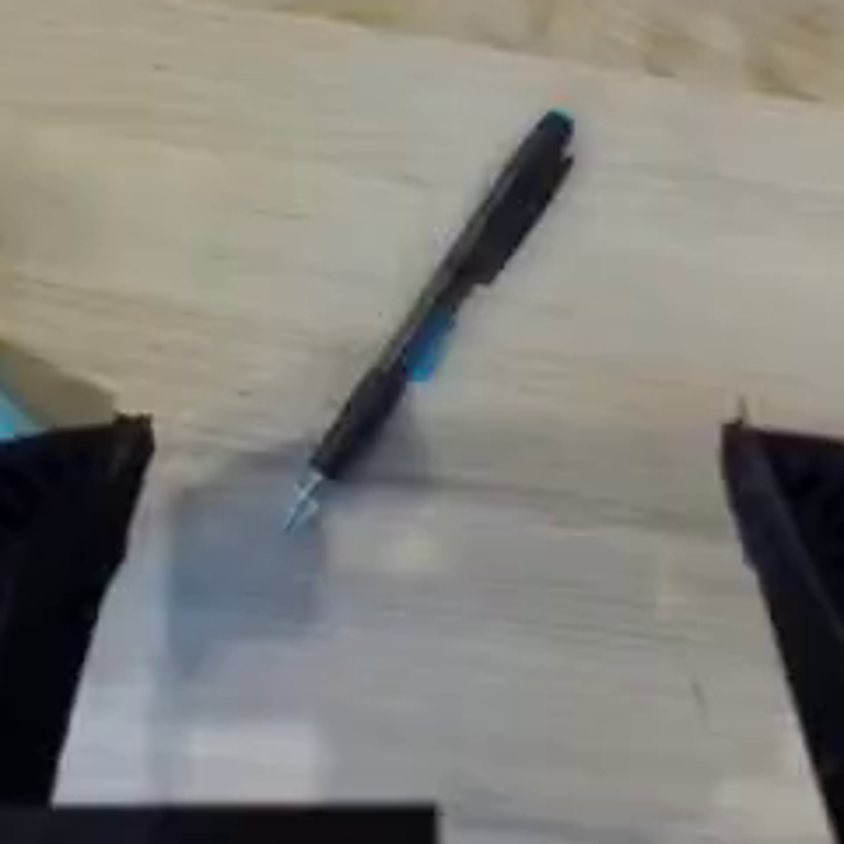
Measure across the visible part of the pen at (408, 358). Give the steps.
Physical size ≈ 14.4 cm
Endpoints: (291, 532), (568, 123)
Size in pixels = √((568 - 291)² + (532 - 123)²) = 494 px
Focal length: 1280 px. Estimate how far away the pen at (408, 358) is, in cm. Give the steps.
Distance = focal length · physical size / size in pixels = 1280 · 14.4 / 494 = 37.3 cm
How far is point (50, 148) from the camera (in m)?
0.376
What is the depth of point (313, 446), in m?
0.371
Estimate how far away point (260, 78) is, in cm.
38.4
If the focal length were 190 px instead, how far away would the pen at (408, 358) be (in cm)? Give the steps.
Distance = focal length · physical size / size in pixels = 190 · 14.4 / 494 = 5.5 cm
